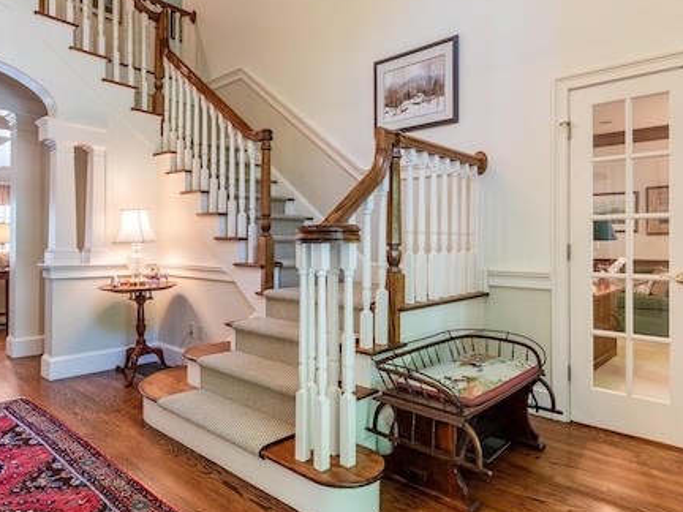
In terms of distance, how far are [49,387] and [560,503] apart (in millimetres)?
3300

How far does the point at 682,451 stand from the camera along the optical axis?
2505mm

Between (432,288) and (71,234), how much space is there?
289 cm

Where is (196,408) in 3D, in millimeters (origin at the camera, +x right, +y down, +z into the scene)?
(-765, 800, 2431)

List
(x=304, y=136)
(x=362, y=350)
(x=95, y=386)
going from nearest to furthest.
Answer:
(x=362, y=350) → (x=95, y=386) → (x=304, y=136)

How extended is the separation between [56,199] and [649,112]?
402 centimetres

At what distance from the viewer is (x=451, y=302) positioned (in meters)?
2.74

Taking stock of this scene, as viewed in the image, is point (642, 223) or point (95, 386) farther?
point (95, 386)

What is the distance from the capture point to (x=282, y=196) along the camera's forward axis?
4.04 m

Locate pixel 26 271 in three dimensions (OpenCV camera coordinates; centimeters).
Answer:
(-293, 14, 416)

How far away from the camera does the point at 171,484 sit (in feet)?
6.70

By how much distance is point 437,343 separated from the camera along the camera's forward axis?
2414mm

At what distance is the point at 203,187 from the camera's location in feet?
12.2

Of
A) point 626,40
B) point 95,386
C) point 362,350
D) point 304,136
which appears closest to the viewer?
point 362,350

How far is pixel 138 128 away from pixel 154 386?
2.41 m

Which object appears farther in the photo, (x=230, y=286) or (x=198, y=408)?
(x=230, y=286)

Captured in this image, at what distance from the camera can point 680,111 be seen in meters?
2.51

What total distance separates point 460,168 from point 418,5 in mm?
1298

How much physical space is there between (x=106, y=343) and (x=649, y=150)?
4.06 meters

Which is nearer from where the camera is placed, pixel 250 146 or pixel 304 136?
pixel 250 146

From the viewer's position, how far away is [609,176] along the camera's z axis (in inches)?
107

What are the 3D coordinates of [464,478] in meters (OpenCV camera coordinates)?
(0.54, 0.99, 2.17)

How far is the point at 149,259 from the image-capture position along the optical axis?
411 centimetres
